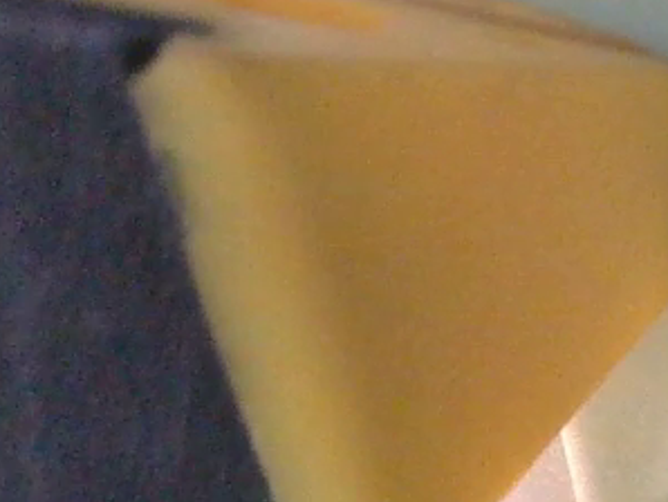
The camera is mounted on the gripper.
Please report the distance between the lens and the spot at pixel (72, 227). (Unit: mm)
41
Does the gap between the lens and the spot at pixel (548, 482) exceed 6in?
no
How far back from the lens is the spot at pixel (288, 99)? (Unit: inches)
1.5
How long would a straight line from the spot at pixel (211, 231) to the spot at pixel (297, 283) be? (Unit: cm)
0.4
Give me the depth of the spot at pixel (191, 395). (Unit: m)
0.044
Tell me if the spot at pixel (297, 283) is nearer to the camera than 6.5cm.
yes
